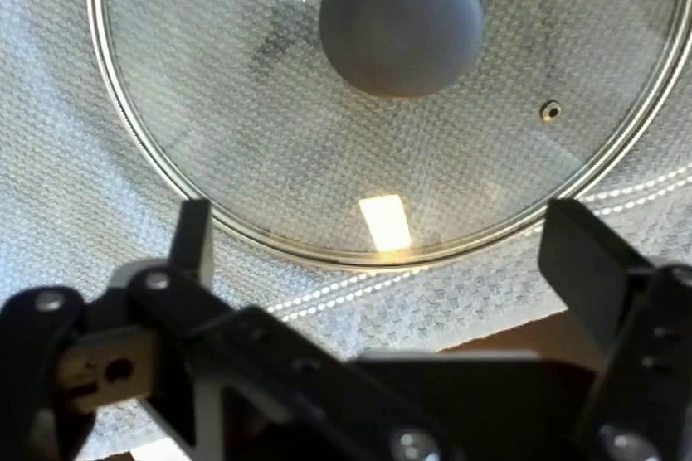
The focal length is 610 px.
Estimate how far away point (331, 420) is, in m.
0.073
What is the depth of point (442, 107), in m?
0.287
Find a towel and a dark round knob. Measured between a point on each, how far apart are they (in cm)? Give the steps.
Towel: pixel (13, 192), depth: about 31.4 cm
Dark round knob: pixel (400, 24), depth: about 21.0 cm
Gap across the image: about 18.7 cm
Depth gap = 31.4 - 21.0 = 10.4 cm
Total distance = sqrt(gap across the image^2 + depth gap^2) = sqrt(18.7^2 + 10.4^2) = 21.4 cm
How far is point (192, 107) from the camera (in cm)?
29.1
